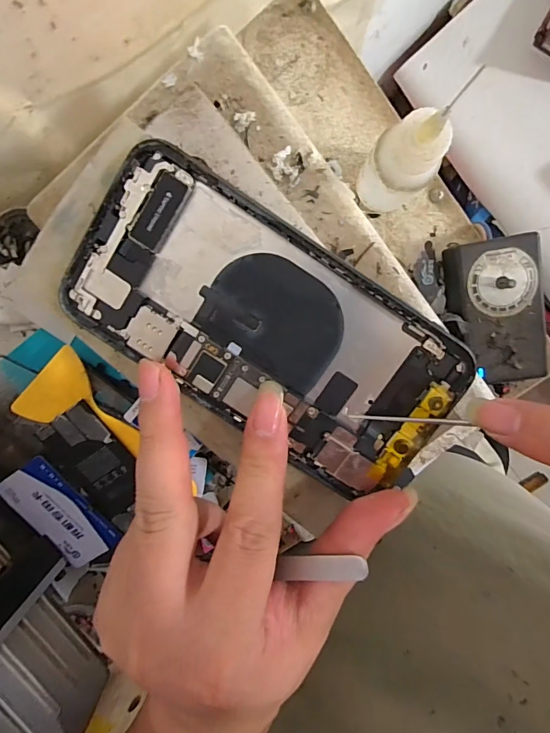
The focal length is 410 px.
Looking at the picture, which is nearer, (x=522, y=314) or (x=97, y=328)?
(x=97, y=328)

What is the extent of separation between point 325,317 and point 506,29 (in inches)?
29.14

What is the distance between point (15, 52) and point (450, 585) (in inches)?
16.69

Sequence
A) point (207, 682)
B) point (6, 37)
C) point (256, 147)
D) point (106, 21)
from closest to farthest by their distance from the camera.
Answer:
point (207, 682) → point (256, 147) → point (6, 37) → point (106, 21)

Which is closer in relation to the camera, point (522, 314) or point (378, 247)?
point (378, 247)

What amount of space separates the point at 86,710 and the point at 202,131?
332mm

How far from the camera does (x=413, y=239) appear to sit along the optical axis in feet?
0.902

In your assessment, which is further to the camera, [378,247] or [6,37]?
[6,37]

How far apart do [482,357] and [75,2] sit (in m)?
0.324

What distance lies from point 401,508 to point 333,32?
0.280 metres

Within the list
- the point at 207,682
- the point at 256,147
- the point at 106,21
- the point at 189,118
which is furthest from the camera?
the point at 106,21

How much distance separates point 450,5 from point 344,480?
2.612 ft

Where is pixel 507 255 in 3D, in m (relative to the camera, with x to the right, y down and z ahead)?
(0.140, -0.067, 0.246)

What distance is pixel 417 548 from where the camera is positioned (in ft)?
0.946

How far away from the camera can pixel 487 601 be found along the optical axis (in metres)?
0.247

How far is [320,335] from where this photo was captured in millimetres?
158

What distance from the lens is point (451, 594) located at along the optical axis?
0.852ft

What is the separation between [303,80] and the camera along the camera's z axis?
26.1 centimetres

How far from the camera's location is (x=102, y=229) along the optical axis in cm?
15.2

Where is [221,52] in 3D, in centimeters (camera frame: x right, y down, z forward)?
(-2.5, -14.7, 19.2)

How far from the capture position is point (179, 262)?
0.157m

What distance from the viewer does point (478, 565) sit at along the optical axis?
26.1 cm

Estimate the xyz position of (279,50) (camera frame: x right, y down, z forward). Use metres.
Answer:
(0.003, -0.200, 0.258)
